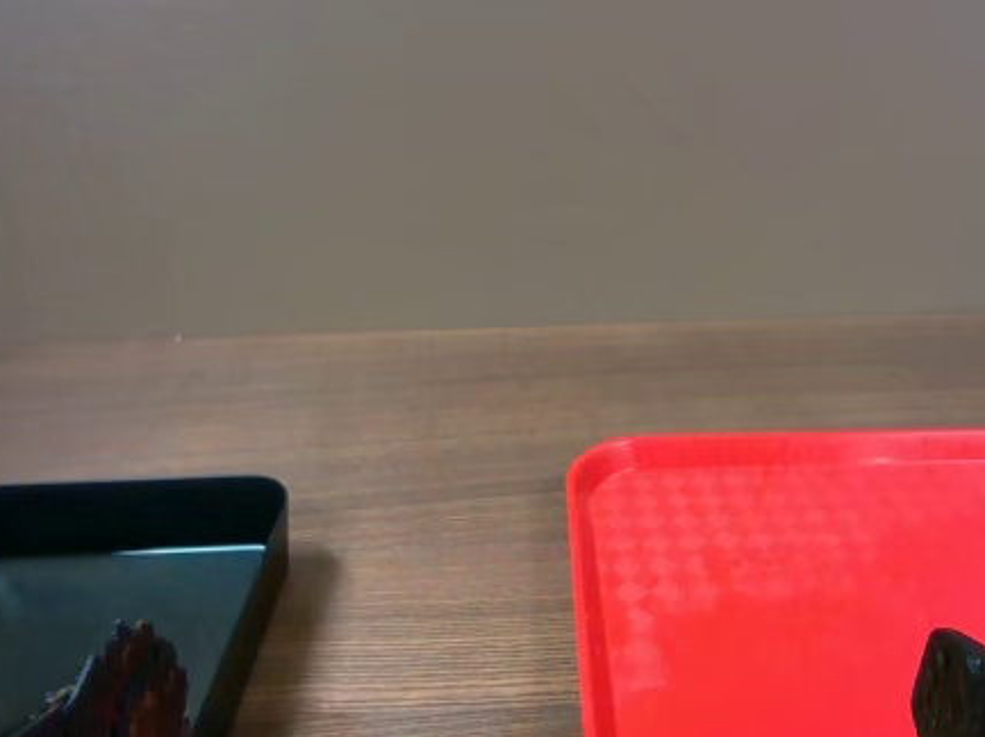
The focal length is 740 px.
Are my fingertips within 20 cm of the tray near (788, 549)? nope
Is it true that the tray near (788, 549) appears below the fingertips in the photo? nope
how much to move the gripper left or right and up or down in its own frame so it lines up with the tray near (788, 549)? 12.0 cm to the right, then 15.2 cm down
